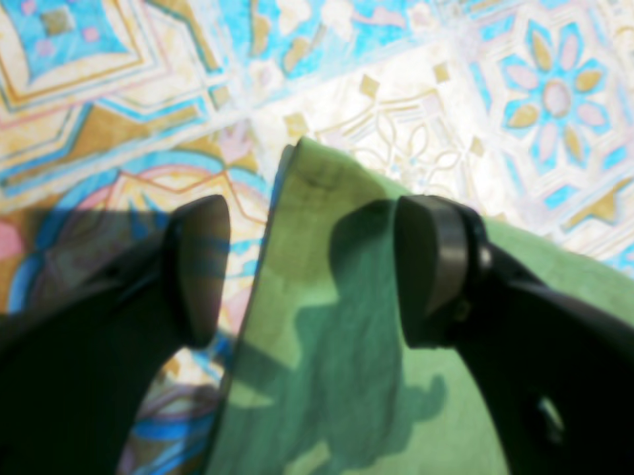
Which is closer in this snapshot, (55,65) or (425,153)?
(55,65)

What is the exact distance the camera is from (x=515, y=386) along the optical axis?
0.07m

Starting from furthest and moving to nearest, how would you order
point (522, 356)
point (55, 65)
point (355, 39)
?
point (355, 39), point (55, 65), point (522, 356)

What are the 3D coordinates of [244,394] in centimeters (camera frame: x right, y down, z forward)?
(-2.3, 5.0, 11.3)

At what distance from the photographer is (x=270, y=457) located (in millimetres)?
110

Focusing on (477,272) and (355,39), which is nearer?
(477,272)

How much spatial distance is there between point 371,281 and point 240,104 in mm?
75

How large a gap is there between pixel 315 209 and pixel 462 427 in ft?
0.30

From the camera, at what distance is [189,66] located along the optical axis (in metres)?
0.12

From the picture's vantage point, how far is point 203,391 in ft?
0.38

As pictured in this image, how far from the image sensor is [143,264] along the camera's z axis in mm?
78

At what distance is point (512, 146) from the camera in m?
0.15

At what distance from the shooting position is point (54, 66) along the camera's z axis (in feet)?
0.36

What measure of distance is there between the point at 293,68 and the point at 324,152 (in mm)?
32

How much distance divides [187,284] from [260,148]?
5.9 cm

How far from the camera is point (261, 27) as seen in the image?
12.5 centimetres

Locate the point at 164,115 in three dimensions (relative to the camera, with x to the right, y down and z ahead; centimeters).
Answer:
(-4.9, -4.0, 11.7)

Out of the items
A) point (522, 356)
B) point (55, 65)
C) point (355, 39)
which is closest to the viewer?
point (522, 356)

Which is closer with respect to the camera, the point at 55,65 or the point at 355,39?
the point at 55,65

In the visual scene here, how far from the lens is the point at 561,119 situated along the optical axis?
155mm

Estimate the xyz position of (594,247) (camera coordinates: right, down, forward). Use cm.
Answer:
(12.4, 0.4, 15.7)

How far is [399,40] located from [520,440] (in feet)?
0.44
